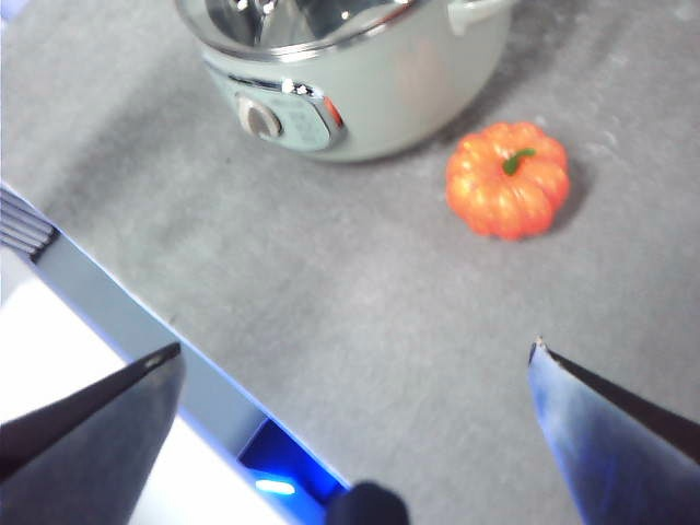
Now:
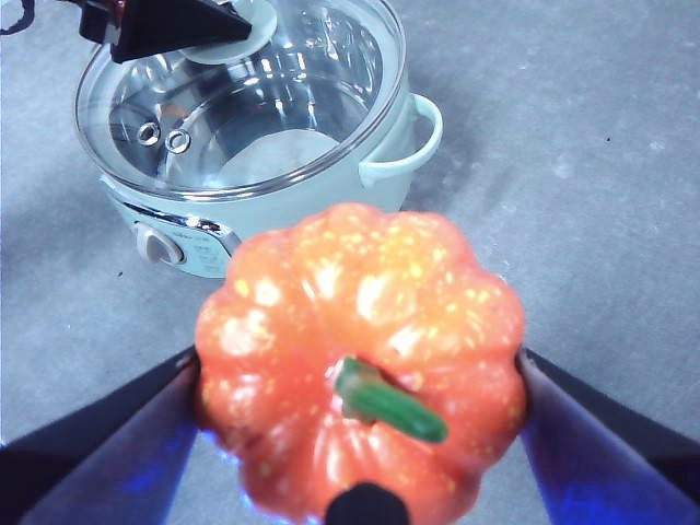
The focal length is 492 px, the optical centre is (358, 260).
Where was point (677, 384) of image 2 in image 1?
out of view
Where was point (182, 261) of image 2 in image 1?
[280, 134]
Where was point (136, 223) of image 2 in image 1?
[236, 96]
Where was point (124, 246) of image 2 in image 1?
[229, 135]
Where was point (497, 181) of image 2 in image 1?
[606, 31]
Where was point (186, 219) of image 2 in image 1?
[280, 83]
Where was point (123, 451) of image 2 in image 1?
on the gripper
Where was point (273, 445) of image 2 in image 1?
moved
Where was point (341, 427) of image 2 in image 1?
moved
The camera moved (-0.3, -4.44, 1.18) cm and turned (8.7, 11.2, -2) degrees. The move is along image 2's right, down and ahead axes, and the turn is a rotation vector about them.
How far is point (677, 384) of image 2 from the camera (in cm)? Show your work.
Same point in image 1: out of view, so can't triangulate
Depth ≈ 34.9 cm
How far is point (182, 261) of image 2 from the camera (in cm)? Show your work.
Same point in image 1: (280, 134)
Lens distortion: small
Corrected for the turn = (280, 134) rotated by (-8.7, -11.2, 2) degrees = (184, 203)
Parallax in y = 203 - 261 = -58 px
Pixels from centre = 203 - 260 = -57 px
Depth = (focal length × move down - pixels from centre × move ahead) / parallax = (492 × (-4.44) - (-57) × 1.18) / (-58) = (-2184.48 - (-67.26)) / (-58) = -2117.22 / (-58) = 36.5 cm
